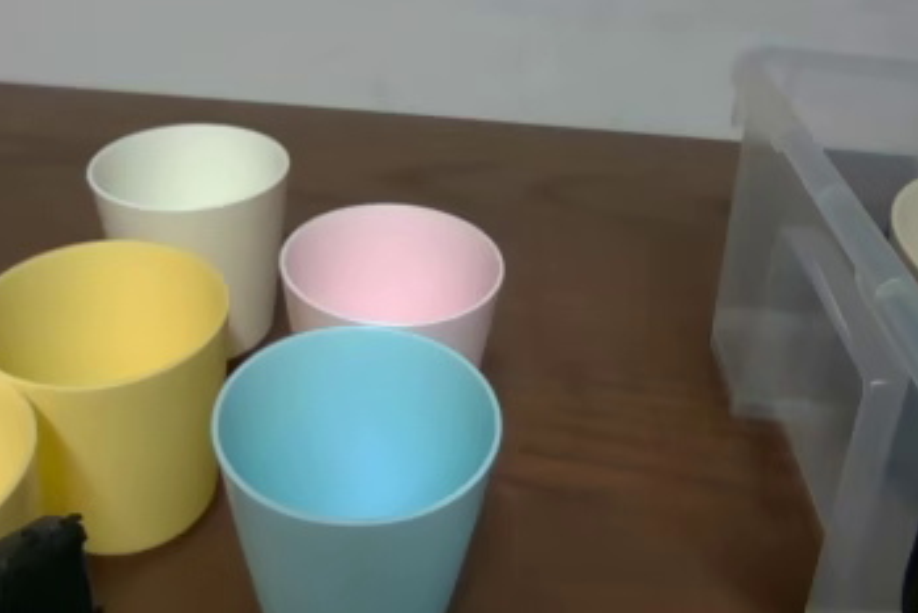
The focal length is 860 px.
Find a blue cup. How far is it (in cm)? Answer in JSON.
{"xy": [356, 414], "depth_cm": 27.3}
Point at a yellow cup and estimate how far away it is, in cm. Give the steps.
Position in the image: (93, 327)
Endpoints: (64, 248), (196, 517)
Apparent size = √((196 - 64)² + (517 - 248)²) = 300 px
Physical size ≈ 10.1 cm
Depth = focal length × physical size / apparent size = 860 × 10.1 / 300 = 29.0 cm
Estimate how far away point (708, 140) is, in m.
0.617
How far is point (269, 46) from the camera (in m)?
0.590
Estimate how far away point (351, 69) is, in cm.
59.7
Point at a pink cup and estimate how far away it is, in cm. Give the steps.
Position in the image: (385, 264)
Endpoints: (283, 255), (495, 293)
Apparent size = √((495 - 283)² + (293 - 255)²) = 215 px
Physical size ≈ 7.6 cm
Depth = focal length × physical size / apparent size = 860 × 7.6 / 215 = 30.4 cm
